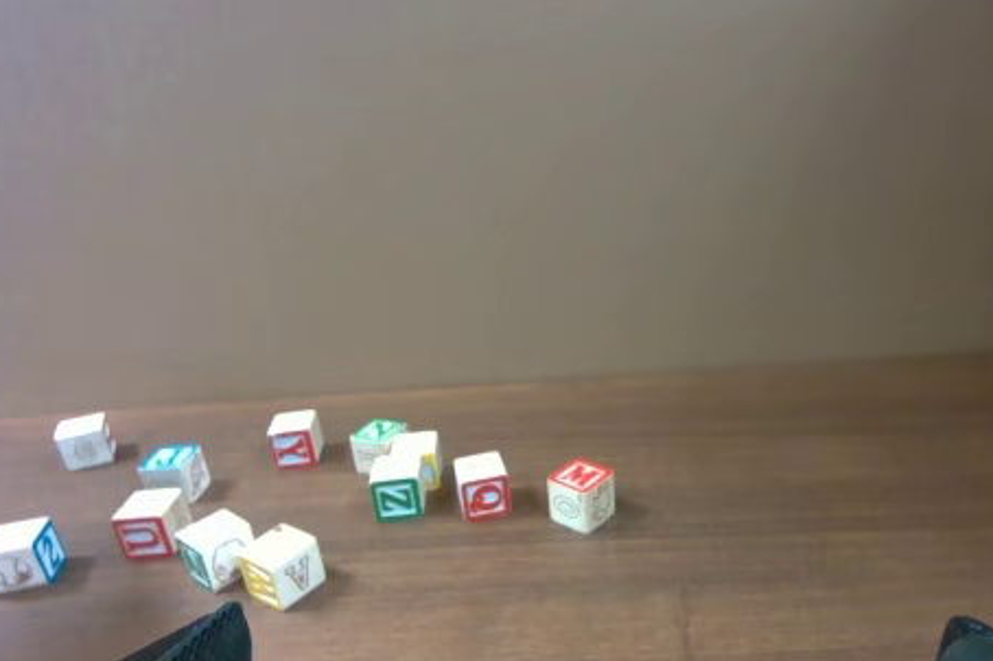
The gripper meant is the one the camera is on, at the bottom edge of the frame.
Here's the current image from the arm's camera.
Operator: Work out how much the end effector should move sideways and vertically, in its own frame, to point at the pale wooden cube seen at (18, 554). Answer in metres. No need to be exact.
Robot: 0.32 meters to the left; 0.18 meters down
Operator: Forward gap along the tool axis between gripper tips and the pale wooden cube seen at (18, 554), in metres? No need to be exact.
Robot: 0.24 meters
